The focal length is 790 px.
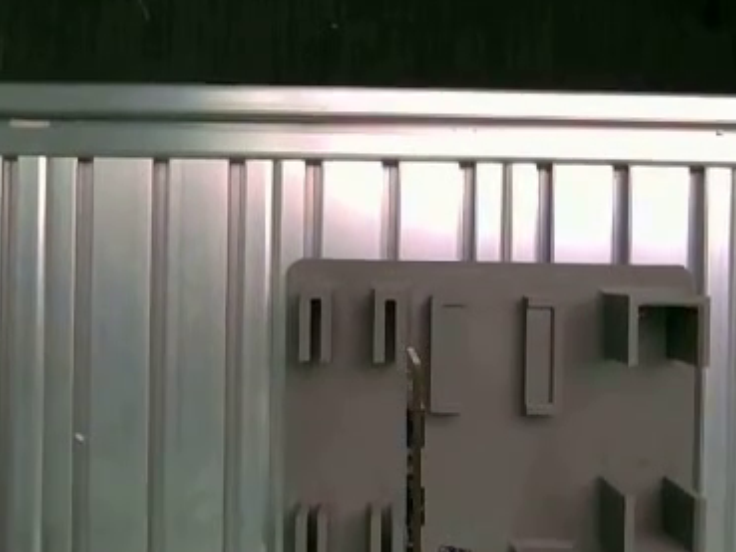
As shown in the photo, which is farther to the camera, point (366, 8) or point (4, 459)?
point (366, 8)

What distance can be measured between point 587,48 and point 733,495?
3.027 ft

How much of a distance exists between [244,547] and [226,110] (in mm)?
225

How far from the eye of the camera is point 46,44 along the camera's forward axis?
3.907ft

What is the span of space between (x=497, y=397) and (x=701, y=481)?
11.5 cm

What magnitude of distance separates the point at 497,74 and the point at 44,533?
0.971 m

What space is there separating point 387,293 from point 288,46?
896 mm

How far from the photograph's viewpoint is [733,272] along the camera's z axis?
16.05 inches

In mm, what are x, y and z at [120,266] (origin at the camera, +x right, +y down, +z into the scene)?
(-127, -5, 406)

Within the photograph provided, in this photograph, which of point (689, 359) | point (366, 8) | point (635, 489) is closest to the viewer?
point (689, 359)

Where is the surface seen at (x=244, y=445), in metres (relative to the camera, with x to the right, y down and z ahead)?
(-0.064, 0.087, 0.407)

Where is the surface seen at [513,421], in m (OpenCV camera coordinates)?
(0.074, 0.074, 0.401)

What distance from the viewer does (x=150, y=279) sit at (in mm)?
406

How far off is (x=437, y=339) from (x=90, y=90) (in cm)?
21.8

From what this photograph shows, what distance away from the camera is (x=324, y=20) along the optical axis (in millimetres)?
1190

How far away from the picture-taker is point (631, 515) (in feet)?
1.198

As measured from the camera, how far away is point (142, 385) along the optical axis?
0.407 m

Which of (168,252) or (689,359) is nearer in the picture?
(689,359)

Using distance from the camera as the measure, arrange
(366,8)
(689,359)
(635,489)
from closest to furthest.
1. (689,359)
2. (635,489)
3. (366,8)

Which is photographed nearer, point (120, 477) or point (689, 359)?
point (689, 359)

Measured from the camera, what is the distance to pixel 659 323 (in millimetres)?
402

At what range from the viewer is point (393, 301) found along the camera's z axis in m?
0.388

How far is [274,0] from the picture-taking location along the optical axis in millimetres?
1189
